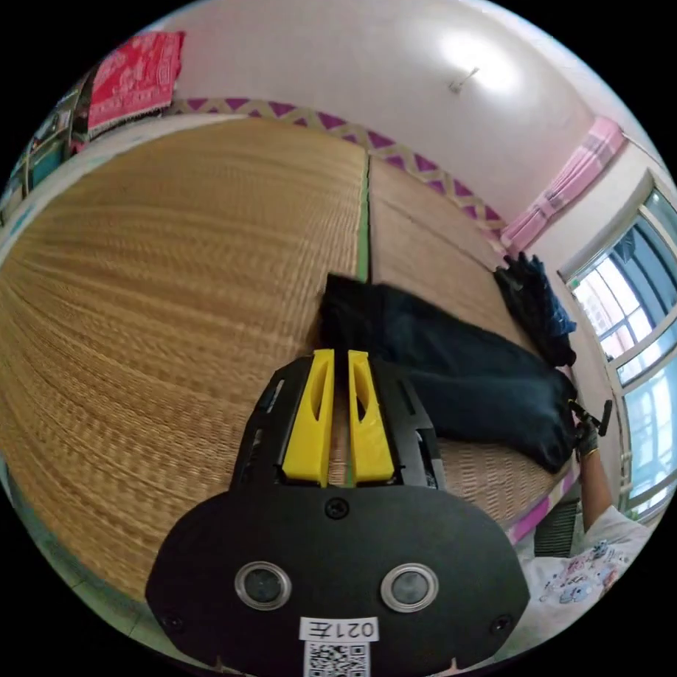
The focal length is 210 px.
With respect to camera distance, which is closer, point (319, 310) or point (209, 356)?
point (209, 356)

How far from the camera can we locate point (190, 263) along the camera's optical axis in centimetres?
21.4

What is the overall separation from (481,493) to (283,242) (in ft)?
1.59

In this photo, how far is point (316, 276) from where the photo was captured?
0.28 meters

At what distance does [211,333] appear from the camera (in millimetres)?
186

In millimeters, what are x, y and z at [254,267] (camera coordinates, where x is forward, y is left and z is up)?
(248, 108, 92)

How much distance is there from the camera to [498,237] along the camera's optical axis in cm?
167.0

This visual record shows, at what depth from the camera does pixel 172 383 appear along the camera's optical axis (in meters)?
0.15

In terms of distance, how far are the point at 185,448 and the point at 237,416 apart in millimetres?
54

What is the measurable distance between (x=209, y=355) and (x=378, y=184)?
871 mm

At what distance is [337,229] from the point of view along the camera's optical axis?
369 millimetres

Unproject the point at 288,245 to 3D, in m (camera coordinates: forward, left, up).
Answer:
(0.293, 0.075, 0.140)

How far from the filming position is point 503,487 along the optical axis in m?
0.23

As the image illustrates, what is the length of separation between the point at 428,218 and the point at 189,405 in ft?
3.06

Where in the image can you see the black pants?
(466, 365)

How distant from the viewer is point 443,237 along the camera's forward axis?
665 mm

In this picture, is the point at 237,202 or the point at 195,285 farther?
the point at 237,202

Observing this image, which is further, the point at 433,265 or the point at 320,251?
the point at 433,265
